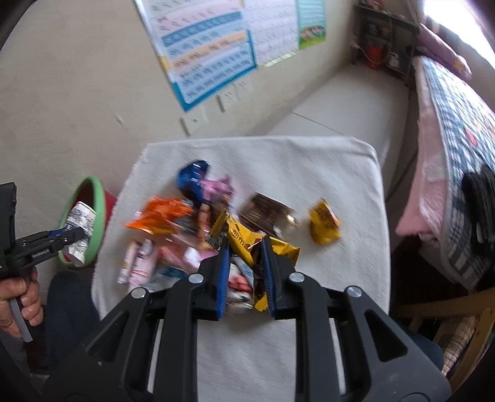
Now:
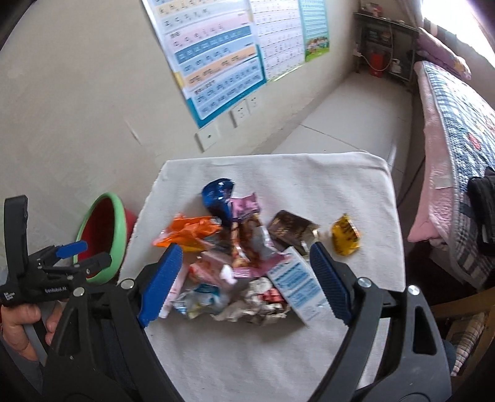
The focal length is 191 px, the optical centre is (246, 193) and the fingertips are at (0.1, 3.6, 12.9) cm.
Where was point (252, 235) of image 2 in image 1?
[221, 218]
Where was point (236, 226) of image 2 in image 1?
[206, 209]
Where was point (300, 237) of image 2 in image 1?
[274, 222]
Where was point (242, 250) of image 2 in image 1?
[210, 233]
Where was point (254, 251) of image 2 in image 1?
[222, 235]
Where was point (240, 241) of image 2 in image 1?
[210, 224]
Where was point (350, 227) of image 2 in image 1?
[329, 214]
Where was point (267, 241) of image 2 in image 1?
[234, 224]
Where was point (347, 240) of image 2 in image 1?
[325, 228]
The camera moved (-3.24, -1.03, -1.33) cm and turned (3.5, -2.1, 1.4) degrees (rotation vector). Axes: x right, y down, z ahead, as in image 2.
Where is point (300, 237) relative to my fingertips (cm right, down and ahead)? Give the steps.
Match in image 1: (274, 222)
Lens distortion: too large to triangulate
Depth: about 27.8 cm
Right of the camera: about 8.4 cm
Down from the camera: about 6.7 cm
From the fingertips = (right, down, depth) - fingertips = (8.4, 6.7, 27.8) - (0.1, 3.6, 12.9) = (8.3, 3.1, 14.9) cm
If I closed now, would that point be between the fingertips? no
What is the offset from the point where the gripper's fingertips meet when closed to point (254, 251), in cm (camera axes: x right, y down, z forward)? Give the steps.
Match in image 1: (222, 235)
Lens distortion: small
Without the rotation = (222, 235) rotated by (-3.5, 2.1, -1.4) degrees = (230, 248)
Shift in x = 230 - 254 = -24 px
Pixels from centre = 230 - 246 = -16 px
Depth = (focal length * move right - pixels from centre * move ahead) / shift = (191 * (-3.24) - (-16) * (-1.33)) / (-24) = (-618.84 - 21.28) / (-24) = -640.12 / (-24) = 26.7 cm
Right of the camera: about 1.2 cm
Down from the camera: about 8.3 cm
From the fingertips = (right, down, depth) - fingertips = (1.2, 8.3, 26.7) - (0.1, 3.6, 12.9) = (1.1, 4.7, 13.8) cm
If I closed now, would that point be between the fingertips? no
